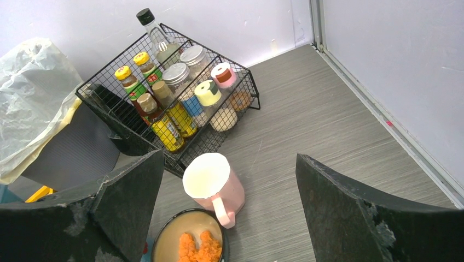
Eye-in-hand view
Q: Where the pink mug @ (213, 186) currently is, that's where the bowl @ (195, 220) should go; what's the move in the camera's left/right, up/down and forward/back directions? Use m.
A: right 0.035, up 0.070 and back 0.050
Q: The gripper's maximum opening is 0.047 m. Is the pink mug @ (213, 186) narrow enough to go between the fingers? Answer yes or no.
A: no
